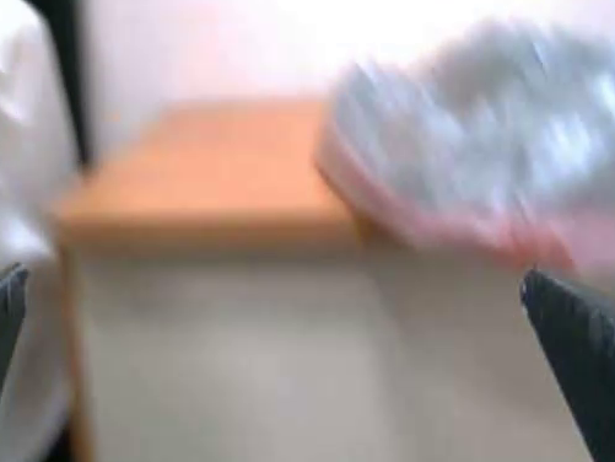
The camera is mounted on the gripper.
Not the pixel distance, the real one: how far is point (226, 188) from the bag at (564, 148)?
0.184 m.
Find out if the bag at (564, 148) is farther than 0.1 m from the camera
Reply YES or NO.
YES.
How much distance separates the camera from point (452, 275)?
0.336 m.
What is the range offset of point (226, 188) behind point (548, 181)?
0.112 m.
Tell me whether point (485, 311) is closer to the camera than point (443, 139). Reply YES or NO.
NO.
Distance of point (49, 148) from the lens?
0.496 m.
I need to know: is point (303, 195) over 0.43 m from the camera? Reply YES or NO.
NO.
